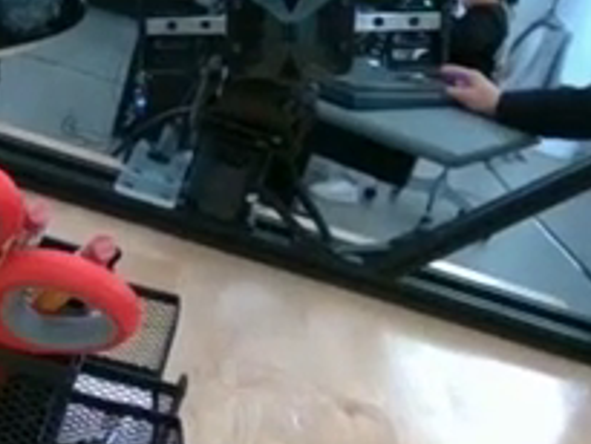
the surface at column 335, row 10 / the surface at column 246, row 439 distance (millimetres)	252
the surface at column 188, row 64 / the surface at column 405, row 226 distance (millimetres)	300
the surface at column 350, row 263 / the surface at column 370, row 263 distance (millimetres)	17
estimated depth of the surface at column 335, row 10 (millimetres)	562
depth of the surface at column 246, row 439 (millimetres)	474
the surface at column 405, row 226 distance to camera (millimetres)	840
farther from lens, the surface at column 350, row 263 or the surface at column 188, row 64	surface at column 350, row 263
